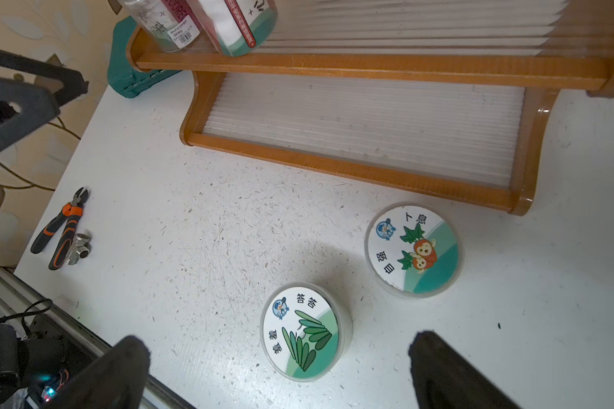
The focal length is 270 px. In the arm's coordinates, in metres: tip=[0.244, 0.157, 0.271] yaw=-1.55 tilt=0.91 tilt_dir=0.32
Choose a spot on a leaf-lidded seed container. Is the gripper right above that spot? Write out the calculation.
Leaf-lidded seed container: at (305, 321)
Going straight down, the gripper lands at: (344, 330)
Error right in the picture ≈ -0.035 m
Error up in the picture ≈ 0.008 m
Picture right, in the arm's axes = (cos(yaw), sin(yaw)) = (cos(-1.55), sin(-1.55)) = (0.021, -1.000)
Picture up, in the arm's axes = (-sin(yaw), cos(yaw)) = (1.000, 0.021)
Move = error right × picture right + error up × picture up = -0.035 × (0.021, -1.000) + 0.008 × (1.000, 0.021) = (0.007, 0.035) m
Goal = tip + move = (0.244, 0.157) + (0.007, 0.035) = (0.251, 0.192) m
Length of the move = √(0.007² + 0.035²) = 0.036 m
Lined up (within 0.02 m)? 0.036 ≥ 0.02, so no
